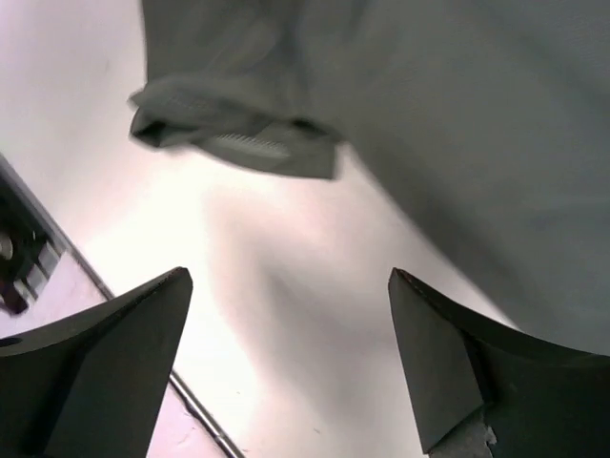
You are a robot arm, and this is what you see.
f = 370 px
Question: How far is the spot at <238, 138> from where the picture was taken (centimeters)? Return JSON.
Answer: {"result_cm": 21.8}

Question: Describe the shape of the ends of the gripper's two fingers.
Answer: They taper to narrow, rounded tips.

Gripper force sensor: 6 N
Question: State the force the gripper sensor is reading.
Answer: The gripper force sensor reads 6 N.

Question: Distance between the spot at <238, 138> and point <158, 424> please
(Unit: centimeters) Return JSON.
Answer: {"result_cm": 23.4}

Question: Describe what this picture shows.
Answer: A gripper with two dark fingers is over a pale surface, with a rumpled dark grey-green cloth lying across the top and right of the view.

